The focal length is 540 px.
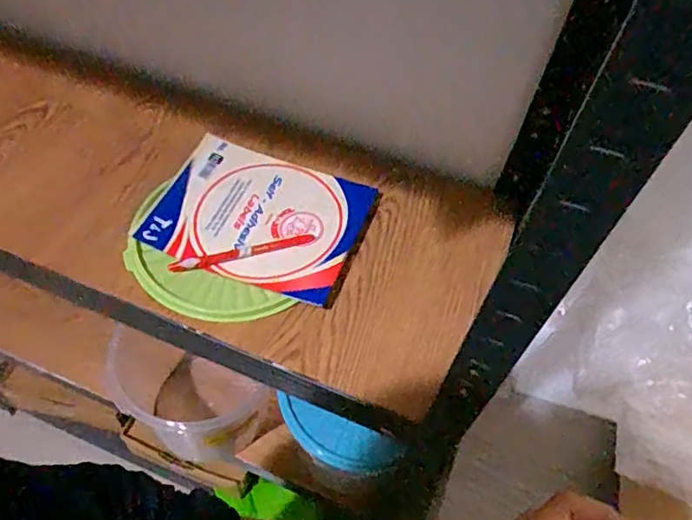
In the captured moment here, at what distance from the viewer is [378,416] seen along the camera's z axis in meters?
0.494

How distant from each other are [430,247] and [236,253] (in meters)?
0.209

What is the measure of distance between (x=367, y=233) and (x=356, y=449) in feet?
0.798

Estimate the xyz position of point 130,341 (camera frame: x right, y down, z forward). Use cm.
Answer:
(-33.4, 12.7, 83.0)

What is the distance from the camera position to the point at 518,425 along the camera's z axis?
0.571m

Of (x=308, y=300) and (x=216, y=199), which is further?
(x=216, y=199)

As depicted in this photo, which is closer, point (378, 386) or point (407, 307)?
point (378, 386)

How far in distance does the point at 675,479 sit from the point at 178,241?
1.636ft

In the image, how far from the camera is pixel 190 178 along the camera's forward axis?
60.4 centimetres

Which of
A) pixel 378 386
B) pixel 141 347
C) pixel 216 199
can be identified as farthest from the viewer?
pixel 141 347

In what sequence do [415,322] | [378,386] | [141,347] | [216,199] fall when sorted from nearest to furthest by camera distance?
[378,386], [415,322], [216,199], [141,347]

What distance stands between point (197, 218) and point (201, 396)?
397 millimetres

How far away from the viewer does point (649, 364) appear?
52.0cm

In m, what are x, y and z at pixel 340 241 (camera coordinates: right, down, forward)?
(-0.006, -0.019, 0.561)

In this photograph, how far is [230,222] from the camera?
582mm

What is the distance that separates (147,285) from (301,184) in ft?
0.654

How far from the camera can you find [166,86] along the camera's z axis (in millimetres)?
699

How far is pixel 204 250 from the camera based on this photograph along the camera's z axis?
563 mm

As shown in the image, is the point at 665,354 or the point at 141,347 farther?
the point at 141,347

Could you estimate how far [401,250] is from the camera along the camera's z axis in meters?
0.587

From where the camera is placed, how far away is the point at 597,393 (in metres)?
0.539

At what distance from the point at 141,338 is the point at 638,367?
2.208ft

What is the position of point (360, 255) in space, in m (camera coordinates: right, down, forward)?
(0.015, -0.005, 0.575)
